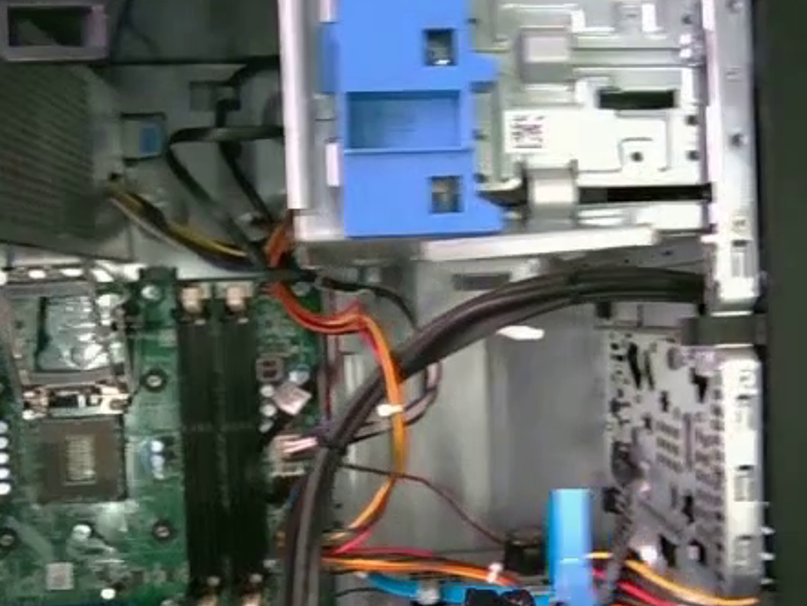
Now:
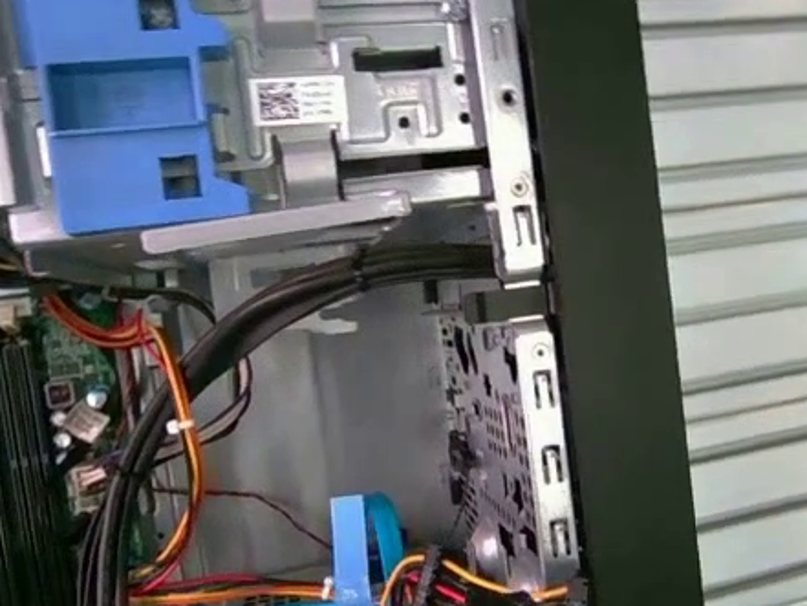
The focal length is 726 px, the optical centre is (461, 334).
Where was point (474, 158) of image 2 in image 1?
[698, 193]
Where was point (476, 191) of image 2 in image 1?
[697, 223]
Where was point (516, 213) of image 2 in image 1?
[734, 247]
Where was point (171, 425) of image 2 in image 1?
[382, 408]
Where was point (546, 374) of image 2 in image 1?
[749, 399]
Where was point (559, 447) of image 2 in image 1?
[753, 468]
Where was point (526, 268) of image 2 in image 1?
[738, 298]
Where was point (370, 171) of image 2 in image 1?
[602, 198]
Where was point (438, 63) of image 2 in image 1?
[672, 104]
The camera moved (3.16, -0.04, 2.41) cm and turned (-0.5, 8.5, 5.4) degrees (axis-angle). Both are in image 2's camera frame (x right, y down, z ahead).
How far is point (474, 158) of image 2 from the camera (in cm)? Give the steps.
Match in image 1: (698, 193)
Lens distortion: small
Corrected for the turn = (698, 193) rotated by (0.5, -8.5, -5.4) degrees = (570, 175)
Shift in x = 570 - 474 = 96 px
Pixels from centre = 570 - 461 = 109 px
Depth = (focal length * move right - pixels from centre * move ahead) / shift = (726 * 3.16 - 109 * 2.41) / 96 = (2294.16 - 262.69) / 96 = 2031.47 / 96 = 21.2 cm
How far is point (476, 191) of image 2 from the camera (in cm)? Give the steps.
Match in image 1: (697, 223)
Lens distortion: small
Corrected for the turn = (697, 223) rotated by (0.5, -8.5, -5.4) degrees = (572, 204)
Shift in x = 572 - 476 = 96 px
Pixels from centre = 572 - 461 = 111 px
Depth = (focal length * move right - pixels from centre * move ahead) / shift = (726 * 3.16 - 111 * 2.41) / 96 = (2294.16 - 267.51) / 96 = 2026.65 / 96 = 21.1 cm
